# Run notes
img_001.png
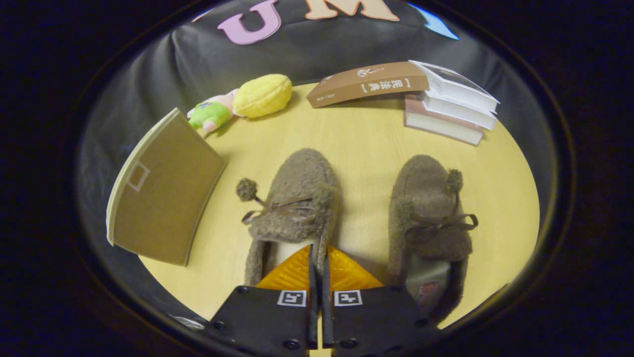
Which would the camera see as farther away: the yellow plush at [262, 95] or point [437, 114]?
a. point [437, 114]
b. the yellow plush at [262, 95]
b.
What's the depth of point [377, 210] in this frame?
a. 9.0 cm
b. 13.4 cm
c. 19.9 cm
c.
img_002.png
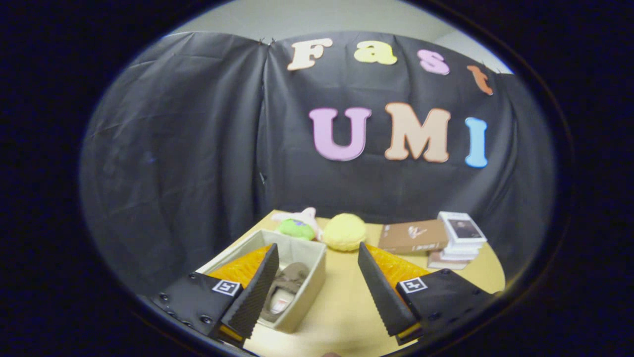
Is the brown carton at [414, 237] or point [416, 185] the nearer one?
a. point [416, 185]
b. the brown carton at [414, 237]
b.
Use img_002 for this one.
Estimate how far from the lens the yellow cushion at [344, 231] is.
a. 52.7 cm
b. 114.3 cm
a.
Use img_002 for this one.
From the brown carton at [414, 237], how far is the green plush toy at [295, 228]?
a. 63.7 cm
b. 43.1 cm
b.
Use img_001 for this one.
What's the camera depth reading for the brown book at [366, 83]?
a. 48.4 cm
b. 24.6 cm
b.
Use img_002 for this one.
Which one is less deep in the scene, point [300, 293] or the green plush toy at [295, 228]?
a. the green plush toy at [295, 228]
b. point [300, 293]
b.
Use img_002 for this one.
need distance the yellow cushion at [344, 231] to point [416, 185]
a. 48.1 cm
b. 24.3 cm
a.
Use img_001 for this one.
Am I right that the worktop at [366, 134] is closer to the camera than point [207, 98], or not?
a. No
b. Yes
b.
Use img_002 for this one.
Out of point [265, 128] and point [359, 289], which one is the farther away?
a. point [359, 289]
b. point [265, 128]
b.
